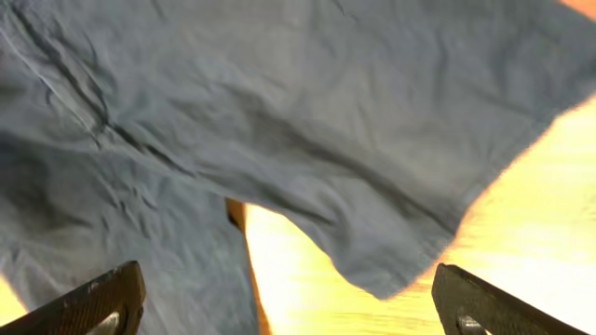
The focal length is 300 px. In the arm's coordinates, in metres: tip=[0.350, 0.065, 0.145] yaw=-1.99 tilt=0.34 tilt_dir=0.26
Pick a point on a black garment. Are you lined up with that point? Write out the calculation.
Black garment: at (342, 112)
Where the gripper would land: (336, 180)
Offset right in the picture ≈ 0.002 m
Offset up in the picture ≈ 0.052 m
Picture right, in the arm's axes = (cos(yaw), sin(yaw)) = (cos(-1.99), sin(-1.99)) = (-0.407, -0.913)
Picture up, in the arm's axes = (-sin(yaw), cos(yaw)) = (0.913, -0.407)
Move = offset right × picture right + offset up × picture up = 0.002 × (-0.407, -0.913) + 0.052 × (0.913, -0.407) = (0.047, -0.023) m
Goal = tip + move = (0.350, 0.065) + (0.047, -0.023) = (0.397, 0.042) m
Length of the move = √(0.047² + (-0.023)²) = 0.052 m
Lined up (within 0.02 m)? 0.052 ≥ 0.02, so no
